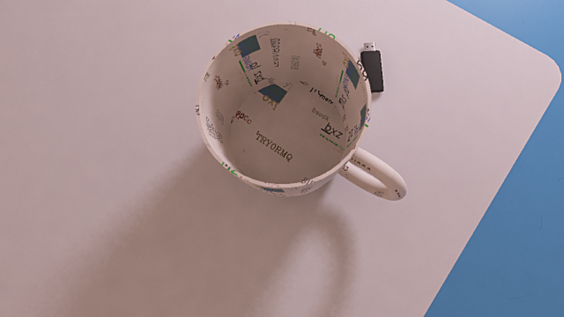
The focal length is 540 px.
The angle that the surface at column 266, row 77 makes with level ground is 83°.
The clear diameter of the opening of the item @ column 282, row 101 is 9.3 cm.
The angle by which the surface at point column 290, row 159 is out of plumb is 90°.
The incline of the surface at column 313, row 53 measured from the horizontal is 84°.
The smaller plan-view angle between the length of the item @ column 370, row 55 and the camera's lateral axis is 87°.
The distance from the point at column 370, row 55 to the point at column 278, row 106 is 7.5 cm.
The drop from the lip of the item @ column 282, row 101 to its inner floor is 7.0 cm.
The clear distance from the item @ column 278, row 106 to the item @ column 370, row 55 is 2.2 cm.
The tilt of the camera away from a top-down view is 14°.
